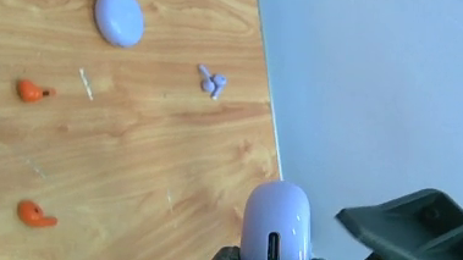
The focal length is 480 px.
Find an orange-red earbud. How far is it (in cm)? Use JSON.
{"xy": [32, 216], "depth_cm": 33.4}
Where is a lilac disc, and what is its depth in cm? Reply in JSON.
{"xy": [116, 9], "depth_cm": 40.4}
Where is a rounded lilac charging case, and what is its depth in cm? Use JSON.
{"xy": [276, 217], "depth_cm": 13.2}
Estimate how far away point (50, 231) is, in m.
0.358
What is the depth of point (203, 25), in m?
0.566
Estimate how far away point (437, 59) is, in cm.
71.7
